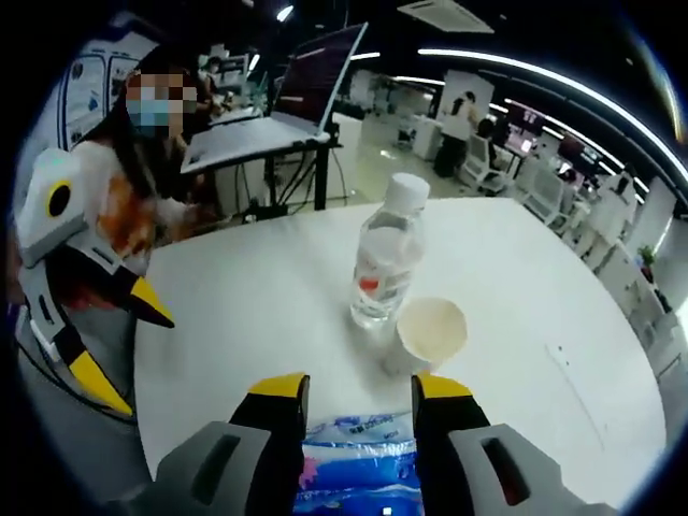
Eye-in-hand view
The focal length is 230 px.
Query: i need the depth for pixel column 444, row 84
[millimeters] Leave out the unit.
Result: 3003
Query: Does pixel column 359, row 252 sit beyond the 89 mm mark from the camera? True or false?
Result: True.
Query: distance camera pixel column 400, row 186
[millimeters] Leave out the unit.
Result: 162
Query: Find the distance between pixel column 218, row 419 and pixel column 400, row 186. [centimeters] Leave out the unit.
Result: 27.4
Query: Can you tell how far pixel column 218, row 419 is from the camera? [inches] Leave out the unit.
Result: 6.3
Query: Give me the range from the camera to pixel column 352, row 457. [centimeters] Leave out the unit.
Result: 14.3
